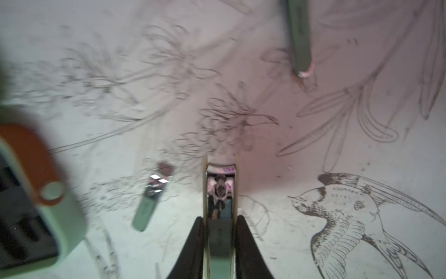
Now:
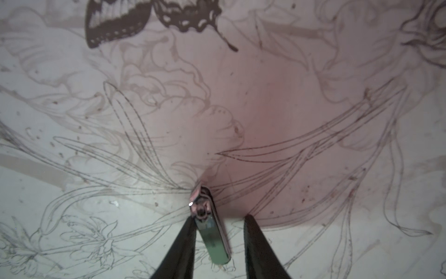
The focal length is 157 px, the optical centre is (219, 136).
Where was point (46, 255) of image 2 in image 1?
[123, 84]
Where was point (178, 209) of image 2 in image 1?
[261, 5]
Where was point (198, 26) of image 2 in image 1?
out of view
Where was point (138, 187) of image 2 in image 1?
out of view
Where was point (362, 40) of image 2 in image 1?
out of view
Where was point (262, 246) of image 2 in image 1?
on the gripper
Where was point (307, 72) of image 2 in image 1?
out of view
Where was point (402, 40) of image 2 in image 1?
out of view
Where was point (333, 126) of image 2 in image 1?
out of view
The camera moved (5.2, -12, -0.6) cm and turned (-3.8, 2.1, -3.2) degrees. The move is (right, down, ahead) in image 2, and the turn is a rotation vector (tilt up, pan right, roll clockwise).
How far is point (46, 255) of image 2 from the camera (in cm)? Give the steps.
Same point in image 1: (123, 84)
Lens distortion: small, but non-square pixels can throw off triangulation
Depth by eye: about 10.8 cm
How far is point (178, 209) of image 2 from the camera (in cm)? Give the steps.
Same point in image 1: (261, 5)
Lens distortion: small, but non-square pixels can throw off triangulation
Depth by eye: about 9.6 cm
